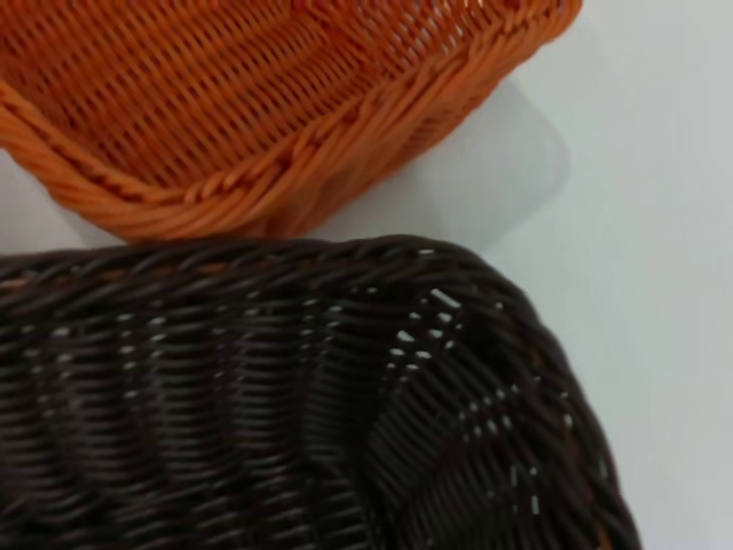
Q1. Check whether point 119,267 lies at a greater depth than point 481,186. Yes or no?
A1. No.

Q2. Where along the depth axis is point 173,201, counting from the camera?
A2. 17.8 centimeters, roughly.

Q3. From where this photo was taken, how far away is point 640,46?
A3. That's 38.5 centimeters.

